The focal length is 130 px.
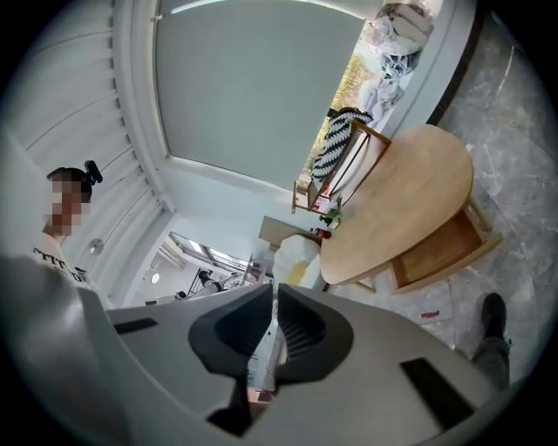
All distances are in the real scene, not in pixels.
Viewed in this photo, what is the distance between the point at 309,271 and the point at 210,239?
7.579ft

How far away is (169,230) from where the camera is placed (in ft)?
6.783

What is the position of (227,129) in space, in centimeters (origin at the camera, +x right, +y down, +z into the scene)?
(-49.2, -90.0, 109.4)

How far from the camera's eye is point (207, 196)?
1639mm

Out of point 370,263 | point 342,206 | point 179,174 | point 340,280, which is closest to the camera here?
point 370,263

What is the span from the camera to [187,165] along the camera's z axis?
55.99 inches

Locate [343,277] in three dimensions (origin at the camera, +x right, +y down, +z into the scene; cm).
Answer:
(34.6, 30.2, 63.2)

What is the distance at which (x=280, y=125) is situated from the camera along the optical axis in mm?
999

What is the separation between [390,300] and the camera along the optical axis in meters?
0.634

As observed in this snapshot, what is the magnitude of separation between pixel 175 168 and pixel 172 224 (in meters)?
1.248

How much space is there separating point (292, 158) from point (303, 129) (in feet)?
1.018

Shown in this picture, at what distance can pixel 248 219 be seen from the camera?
1.846m

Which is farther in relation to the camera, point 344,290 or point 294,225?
point 294,225

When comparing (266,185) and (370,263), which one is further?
(266,185)

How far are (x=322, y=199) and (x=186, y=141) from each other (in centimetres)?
175.0

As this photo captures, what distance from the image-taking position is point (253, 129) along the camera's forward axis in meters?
1.066

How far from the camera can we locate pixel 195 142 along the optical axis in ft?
4.085

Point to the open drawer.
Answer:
[440, 248]
